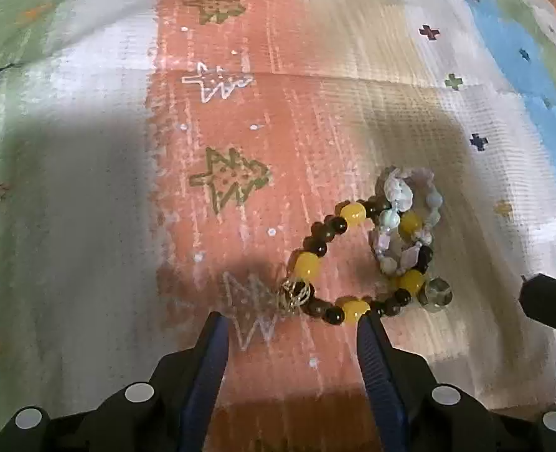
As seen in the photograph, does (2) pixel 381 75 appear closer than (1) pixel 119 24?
No

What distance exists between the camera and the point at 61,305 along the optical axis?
0.154m

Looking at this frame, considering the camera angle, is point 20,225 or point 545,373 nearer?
point 20,225

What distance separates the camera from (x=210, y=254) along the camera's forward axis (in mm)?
181

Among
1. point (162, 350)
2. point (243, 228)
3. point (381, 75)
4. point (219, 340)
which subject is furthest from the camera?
point (381, 75)

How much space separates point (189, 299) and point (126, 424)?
104mm

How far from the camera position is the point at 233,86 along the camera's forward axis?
8.78 inches

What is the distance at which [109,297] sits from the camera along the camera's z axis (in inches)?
6.35

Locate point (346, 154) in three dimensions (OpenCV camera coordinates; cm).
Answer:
(4.1, -4.3, 22.4)

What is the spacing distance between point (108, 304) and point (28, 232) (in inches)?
2.24

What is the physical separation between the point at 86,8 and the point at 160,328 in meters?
0.228

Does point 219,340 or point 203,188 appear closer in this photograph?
point 219,340

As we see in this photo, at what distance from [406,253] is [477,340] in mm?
70

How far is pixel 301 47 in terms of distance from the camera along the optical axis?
0.250 m

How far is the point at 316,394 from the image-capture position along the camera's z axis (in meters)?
0.167

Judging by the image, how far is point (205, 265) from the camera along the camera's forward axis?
179 mm

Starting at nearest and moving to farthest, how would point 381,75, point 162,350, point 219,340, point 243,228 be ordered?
point 219,340
point 162,350
point 243,228
point 381,75

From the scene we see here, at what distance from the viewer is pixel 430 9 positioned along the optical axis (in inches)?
12.37

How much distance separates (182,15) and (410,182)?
0.187 meters

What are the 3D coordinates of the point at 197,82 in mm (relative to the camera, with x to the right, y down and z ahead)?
(-50, -87, 218)

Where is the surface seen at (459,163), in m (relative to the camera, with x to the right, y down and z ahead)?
(0.128, -0.044, 0.246)

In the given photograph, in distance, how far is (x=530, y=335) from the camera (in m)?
0.204

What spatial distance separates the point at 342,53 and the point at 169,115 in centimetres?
13.6
